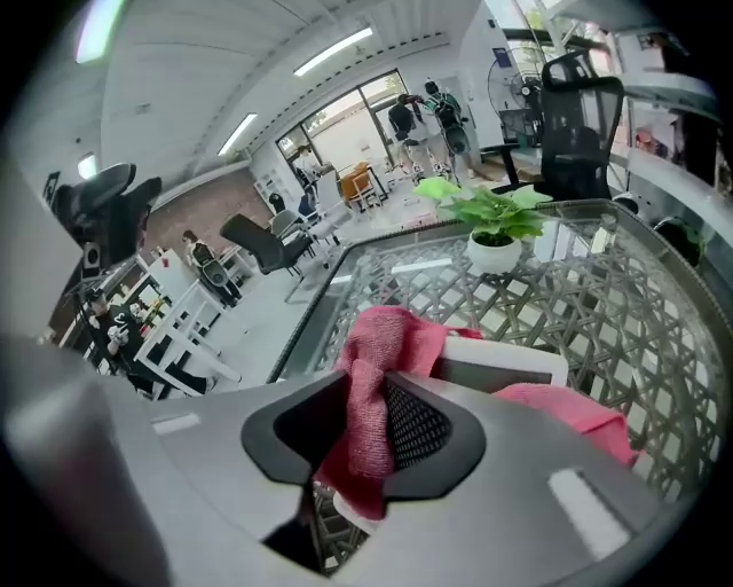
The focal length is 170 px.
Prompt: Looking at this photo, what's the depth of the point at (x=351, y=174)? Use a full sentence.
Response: From where the picture was taken, the point at (x=351, y=174) is about 2229 mm away.

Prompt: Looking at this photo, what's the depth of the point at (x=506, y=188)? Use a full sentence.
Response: From where the picture was taken, the point at (x=506, y=188) is about 721 mm away.

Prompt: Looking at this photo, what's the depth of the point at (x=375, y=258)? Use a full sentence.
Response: From where the picture was taken, the point at (x=375, y=258) is about 334 mm away.

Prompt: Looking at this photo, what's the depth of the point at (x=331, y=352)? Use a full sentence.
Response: From where the picture was taken, the point at (x=331, y=352) is about 210 mm away.

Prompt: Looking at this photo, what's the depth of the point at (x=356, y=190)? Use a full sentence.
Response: From where the picture was taken, the point at (x=356, y=190) is about 2377 mm away.

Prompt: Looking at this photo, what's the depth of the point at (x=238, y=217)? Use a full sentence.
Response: From where the picture was taken, the point at (x=238, y=217) is about 1050 mm away.

